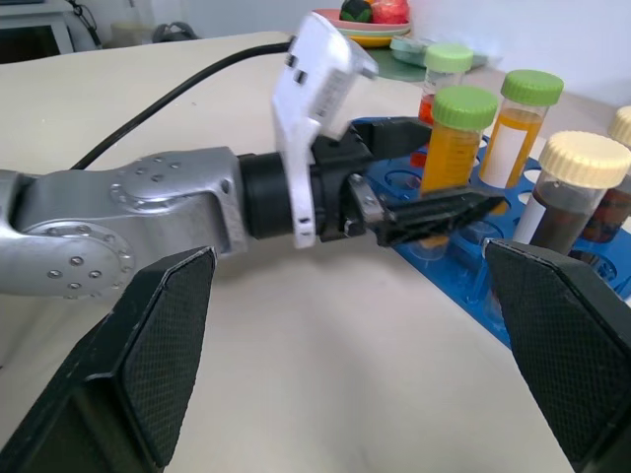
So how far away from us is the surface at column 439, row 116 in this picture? 0.217 metres
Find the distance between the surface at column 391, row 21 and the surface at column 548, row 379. 0.801 metres
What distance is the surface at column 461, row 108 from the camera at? 0.207 metres
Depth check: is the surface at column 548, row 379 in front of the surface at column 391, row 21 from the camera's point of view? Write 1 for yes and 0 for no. 1
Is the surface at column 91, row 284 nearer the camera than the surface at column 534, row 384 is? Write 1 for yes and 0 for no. 0
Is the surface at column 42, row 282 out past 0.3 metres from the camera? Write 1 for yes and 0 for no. 0
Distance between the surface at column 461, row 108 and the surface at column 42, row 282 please 0.219 metres
